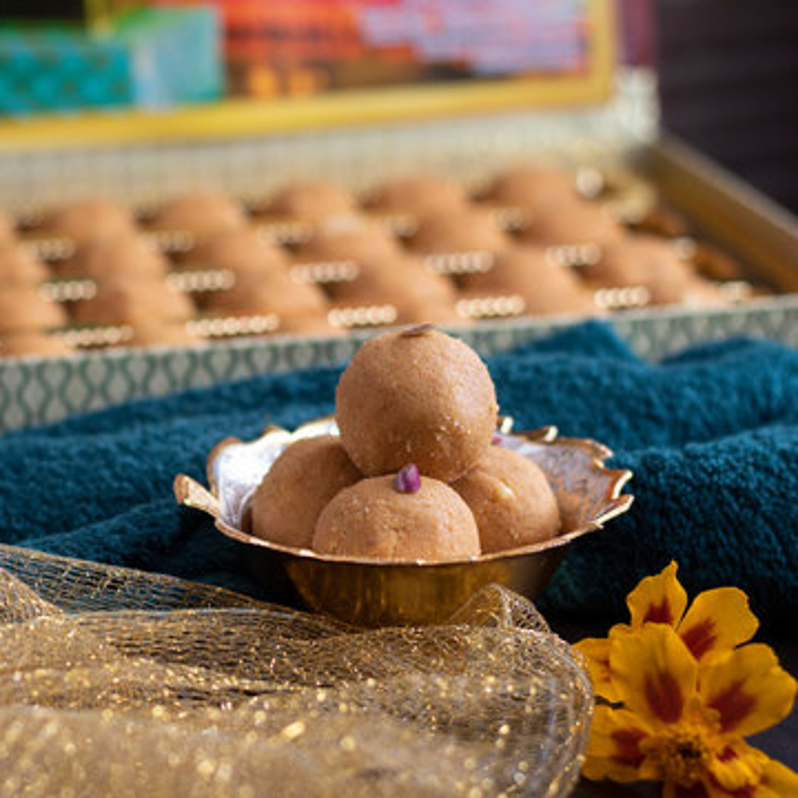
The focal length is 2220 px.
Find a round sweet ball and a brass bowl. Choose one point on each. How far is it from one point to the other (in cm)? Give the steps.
Round sweet ball: at (397, 524), depth ≈ 54.9 cm
Brass bowl: at (406, 579), depth ≈ 55.0 cm
Difference across the image ≈ 1.4 cm
Depth difference = 55.0 - 54.9 = 0.1 cm
Total distance = sqrt(difference across the image^2 + depth difference^2) = sqrt(1.4^2 + 0.1^2) = 1.4 cm
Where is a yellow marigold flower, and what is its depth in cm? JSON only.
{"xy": [668, 608], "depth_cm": 54.4}
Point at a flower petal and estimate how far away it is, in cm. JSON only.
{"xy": [655, 672], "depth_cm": 51.5}
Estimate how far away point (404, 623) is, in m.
0.56
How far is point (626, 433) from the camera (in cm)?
71.4
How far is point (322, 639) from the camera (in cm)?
55.6
